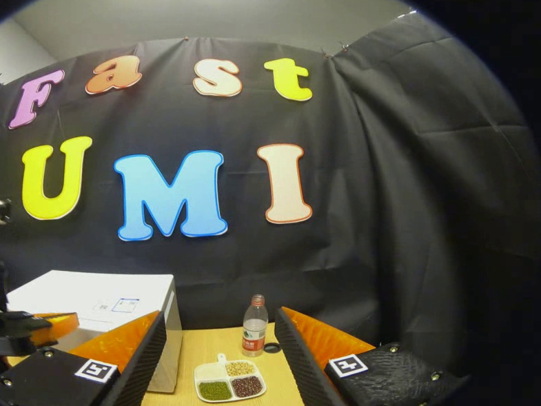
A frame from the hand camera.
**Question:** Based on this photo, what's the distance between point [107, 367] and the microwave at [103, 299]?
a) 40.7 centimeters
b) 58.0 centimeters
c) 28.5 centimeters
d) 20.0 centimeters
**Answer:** a

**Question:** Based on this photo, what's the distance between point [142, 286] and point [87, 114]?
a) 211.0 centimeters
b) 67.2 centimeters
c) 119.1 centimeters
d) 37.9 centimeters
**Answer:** b

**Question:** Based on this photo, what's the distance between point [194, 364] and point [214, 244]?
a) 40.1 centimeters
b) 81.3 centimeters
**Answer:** a

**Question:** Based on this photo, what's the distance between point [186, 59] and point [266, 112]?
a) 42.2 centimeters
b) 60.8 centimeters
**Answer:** a

